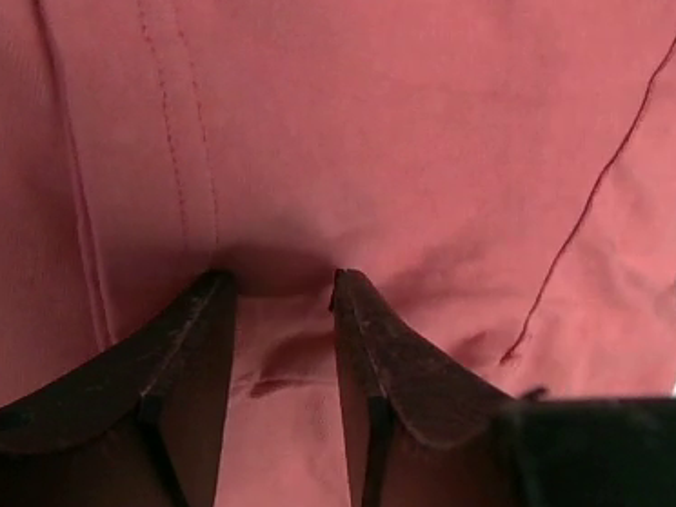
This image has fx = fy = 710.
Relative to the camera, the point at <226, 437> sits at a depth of 16.8 centimetres.
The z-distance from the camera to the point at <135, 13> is 11.6 centimetres.
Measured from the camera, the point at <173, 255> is 14.0 centimetres away.
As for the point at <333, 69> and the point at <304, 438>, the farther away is the point at <304, 438>.
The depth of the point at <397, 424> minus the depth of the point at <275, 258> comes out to -7.4 centimetres.
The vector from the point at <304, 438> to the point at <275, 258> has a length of 5.3 centimetres.
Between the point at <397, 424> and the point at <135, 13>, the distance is 8.1 centimetres.
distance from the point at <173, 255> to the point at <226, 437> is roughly 5.1 centimetres
